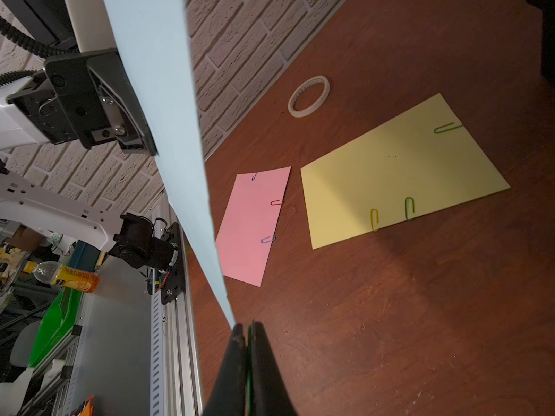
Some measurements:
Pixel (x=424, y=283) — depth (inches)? 10.2 inches, roughly.
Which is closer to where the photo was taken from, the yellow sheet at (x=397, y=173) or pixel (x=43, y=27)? Pixel (x=43, y=27) is nearer.
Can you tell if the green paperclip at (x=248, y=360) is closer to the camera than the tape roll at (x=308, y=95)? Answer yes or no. Yes.
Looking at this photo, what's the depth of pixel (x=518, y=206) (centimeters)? The camera is 24.4 centimeters from pixel (x=518, y=206).
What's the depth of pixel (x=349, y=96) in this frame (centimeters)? Its depth is about 43.2 centimeters.
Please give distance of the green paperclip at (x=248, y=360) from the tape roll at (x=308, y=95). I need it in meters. Looks like 0.509 meters.
